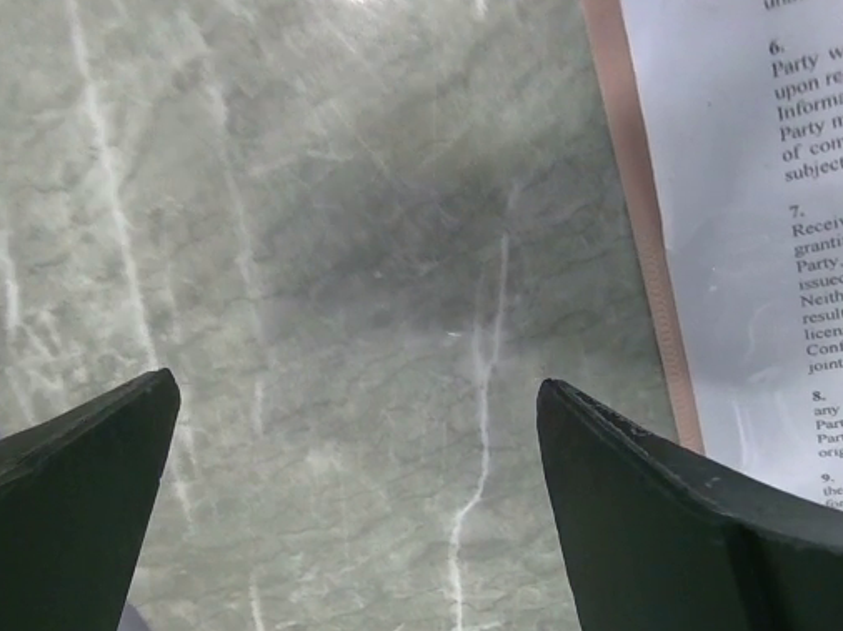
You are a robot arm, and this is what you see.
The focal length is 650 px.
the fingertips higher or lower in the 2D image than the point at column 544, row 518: higher
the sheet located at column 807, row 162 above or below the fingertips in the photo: above
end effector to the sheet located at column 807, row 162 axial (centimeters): 2.8
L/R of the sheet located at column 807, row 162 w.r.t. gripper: right
